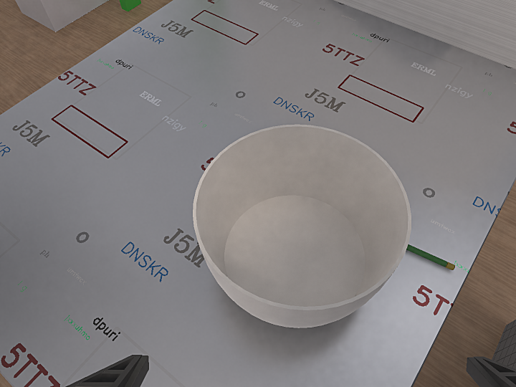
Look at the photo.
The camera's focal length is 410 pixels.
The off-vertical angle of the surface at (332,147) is 2°.
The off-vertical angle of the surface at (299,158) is 8°.
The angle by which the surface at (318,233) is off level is 0°.
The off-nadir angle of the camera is 34°.
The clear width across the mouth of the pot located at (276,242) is 8.9 inches.
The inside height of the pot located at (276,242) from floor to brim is 4.9 inches.
